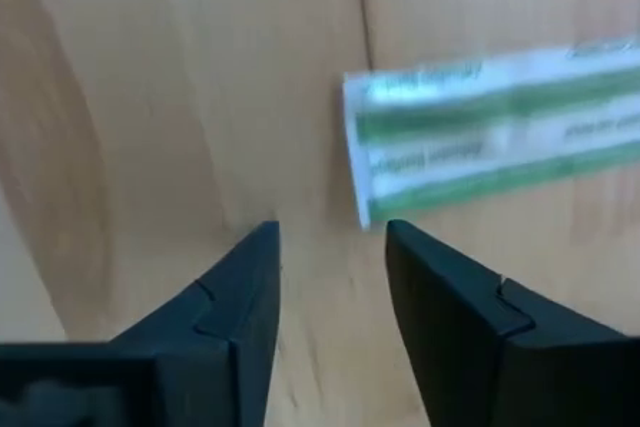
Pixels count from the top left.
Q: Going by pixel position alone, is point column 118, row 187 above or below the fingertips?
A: Above.
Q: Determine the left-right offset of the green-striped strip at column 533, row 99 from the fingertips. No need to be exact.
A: Right by 5 cm.
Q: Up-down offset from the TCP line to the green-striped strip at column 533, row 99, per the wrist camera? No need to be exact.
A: Up by 3 cm.
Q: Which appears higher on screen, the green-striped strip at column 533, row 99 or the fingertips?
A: The green-striped strip at column 533, row 99.
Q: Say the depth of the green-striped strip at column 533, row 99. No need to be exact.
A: 11 cm.
